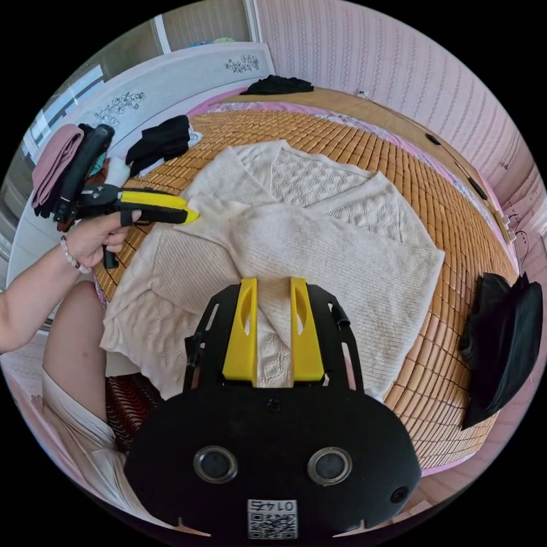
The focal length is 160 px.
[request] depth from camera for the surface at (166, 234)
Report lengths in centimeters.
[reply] Roughly 24.8 centimeters.
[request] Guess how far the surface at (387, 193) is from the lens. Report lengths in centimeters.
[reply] Looks like 27.0 centimeters.
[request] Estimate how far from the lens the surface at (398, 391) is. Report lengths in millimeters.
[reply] About 161 millimeters.
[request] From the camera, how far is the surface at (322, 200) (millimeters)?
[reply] Around 272 millimeters.
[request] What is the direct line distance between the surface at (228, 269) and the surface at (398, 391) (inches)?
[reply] My estimate is 12.3 inches.
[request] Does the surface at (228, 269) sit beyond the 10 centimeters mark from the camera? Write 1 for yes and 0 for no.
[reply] 1
